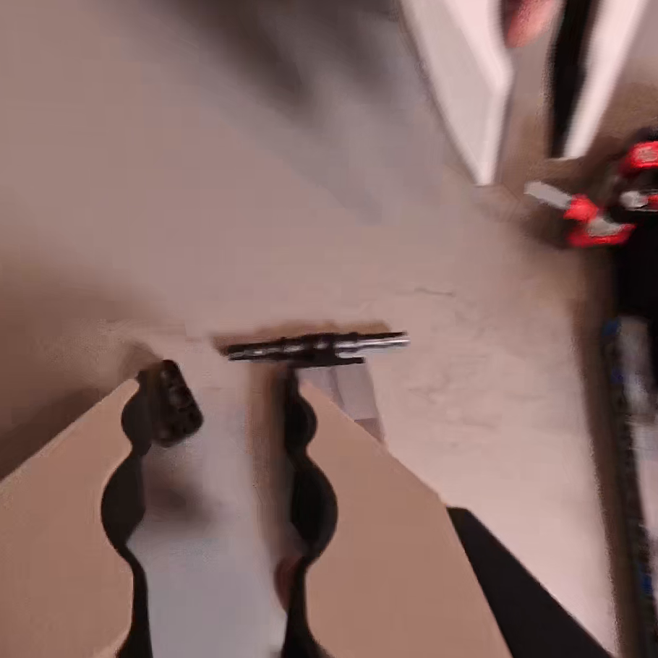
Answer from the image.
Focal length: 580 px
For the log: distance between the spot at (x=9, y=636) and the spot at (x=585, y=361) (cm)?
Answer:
20 cm.
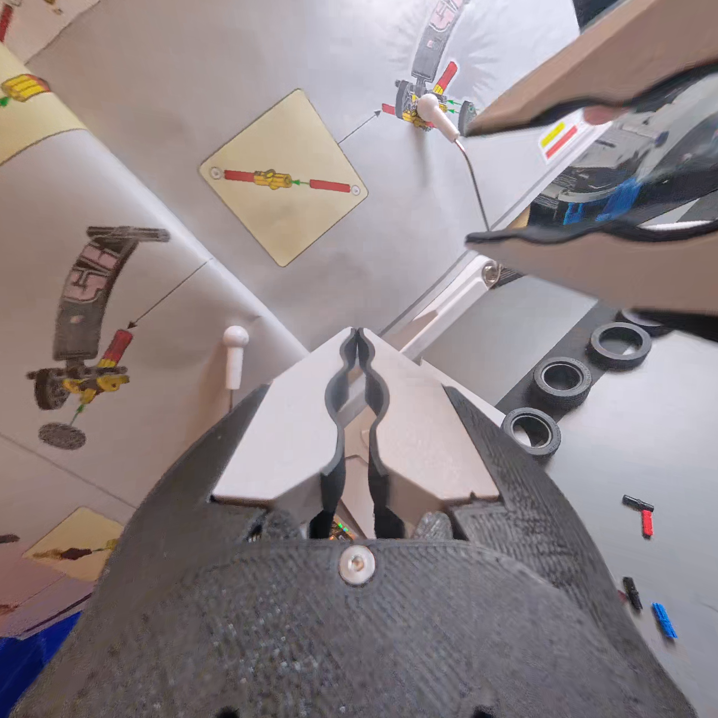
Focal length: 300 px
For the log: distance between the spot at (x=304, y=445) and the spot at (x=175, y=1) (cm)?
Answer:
16 cm.
